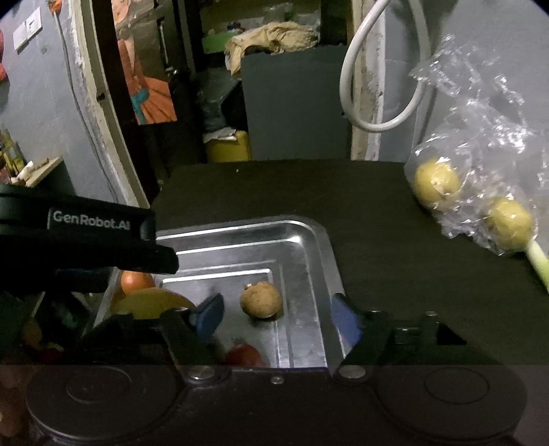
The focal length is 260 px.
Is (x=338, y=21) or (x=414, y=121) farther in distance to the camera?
(x=338, y=21)

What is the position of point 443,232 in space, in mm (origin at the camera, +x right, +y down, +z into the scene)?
(178, -1, 233)

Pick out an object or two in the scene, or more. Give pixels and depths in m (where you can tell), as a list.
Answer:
- green stalk [538,257]
- clear plastic bag [474,144]
- brown round fruit [260,299]: 0.177 m
- steel tray [318,246]: 0.213 m
- white hose [381,79]: 0.469 m
- orange fruit [135,281]: 0.180 m

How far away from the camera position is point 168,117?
131.2 cm

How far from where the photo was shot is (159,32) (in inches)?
36.73

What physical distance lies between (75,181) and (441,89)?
3.342 feet

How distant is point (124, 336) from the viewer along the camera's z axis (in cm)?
7.0

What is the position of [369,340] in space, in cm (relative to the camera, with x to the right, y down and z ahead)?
(2.7, 3.2, 6.9)

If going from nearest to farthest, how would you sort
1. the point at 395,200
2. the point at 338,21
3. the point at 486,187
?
the point at 486,187 → the point at 395,200 → the point at 338,21

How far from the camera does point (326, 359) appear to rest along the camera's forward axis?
0.159 metres

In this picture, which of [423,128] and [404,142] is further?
[404,142]

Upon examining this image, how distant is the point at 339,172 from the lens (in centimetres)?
32.8

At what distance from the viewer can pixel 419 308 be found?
17.8 cm

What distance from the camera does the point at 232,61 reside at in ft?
3.680

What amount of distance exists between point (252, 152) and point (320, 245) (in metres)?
0.908

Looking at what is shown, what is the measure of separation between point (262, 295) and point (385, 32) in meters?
0.573

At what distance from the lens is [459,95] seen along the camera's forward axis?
0.650 ft

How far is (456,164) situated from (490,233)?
3.27 inches
